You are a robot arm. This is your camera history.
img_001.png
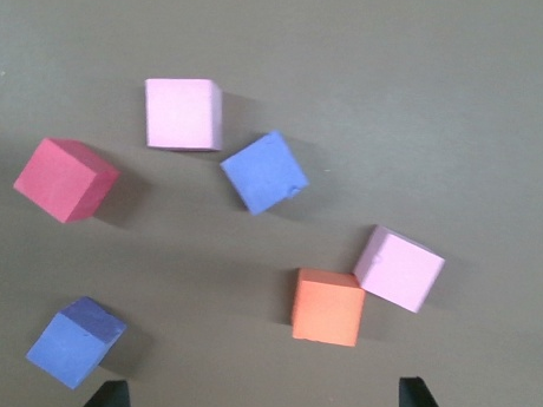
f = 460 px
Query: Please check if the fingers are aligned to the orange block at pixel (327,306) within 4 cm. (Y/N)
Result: N
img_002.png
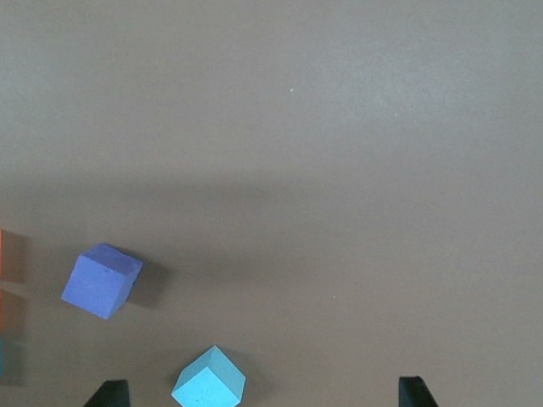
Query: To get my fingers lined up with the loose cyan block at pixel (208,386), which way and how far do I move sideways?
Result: left by 9 cm
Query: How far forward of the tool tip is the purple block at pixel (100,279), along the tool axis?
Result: approx. 35 cm
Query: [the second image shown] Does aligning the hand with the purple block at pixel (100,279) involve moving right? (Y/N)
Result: N
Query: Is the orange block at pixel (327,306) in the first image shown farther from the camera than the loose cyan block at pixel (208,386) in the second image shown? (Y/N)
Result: N
